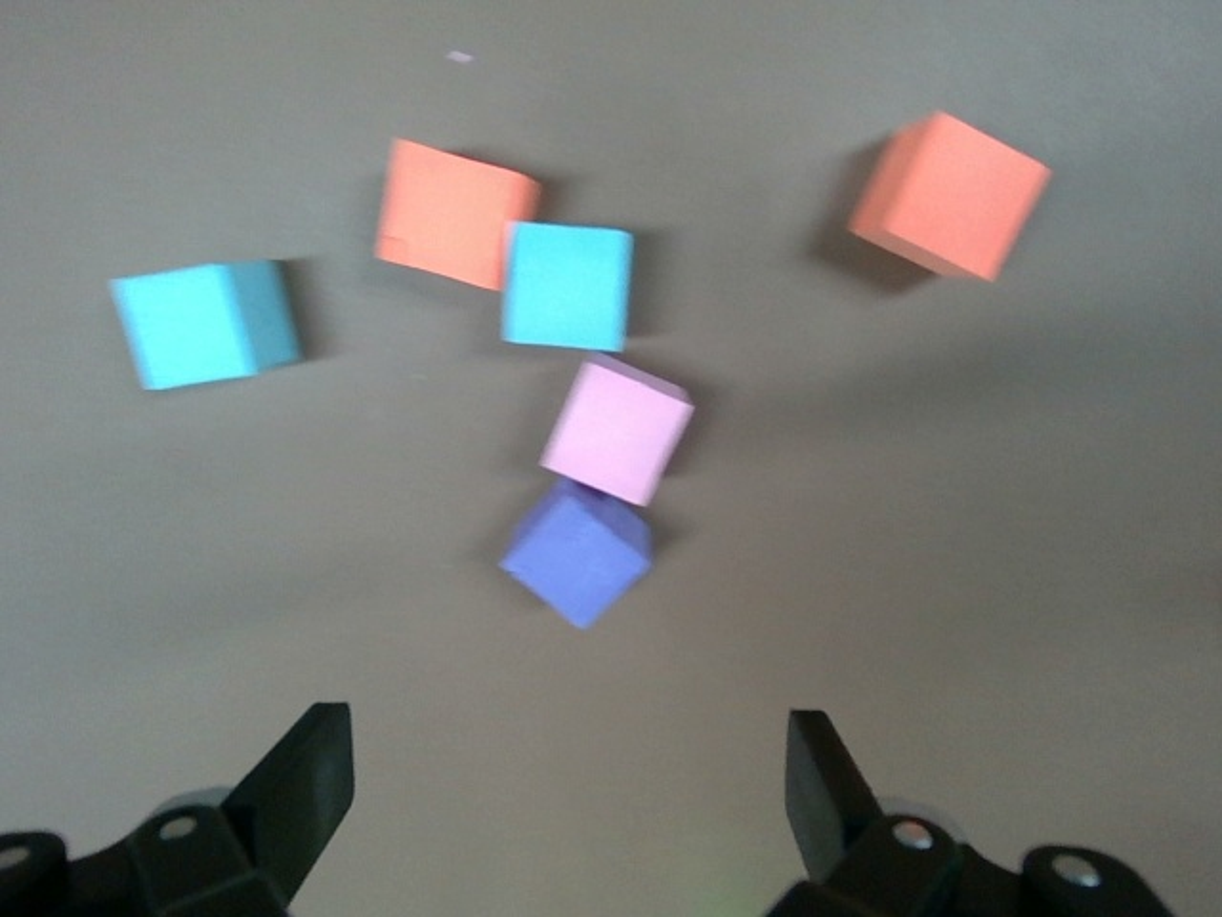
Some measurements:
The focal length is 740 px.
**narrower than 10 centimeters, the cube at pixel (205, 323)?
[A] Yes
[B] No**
A

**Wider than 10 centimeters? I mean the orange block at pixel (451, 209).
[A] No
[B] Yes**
A

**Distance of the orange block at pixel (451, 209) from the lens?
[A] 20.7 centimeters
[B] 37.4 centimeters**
B

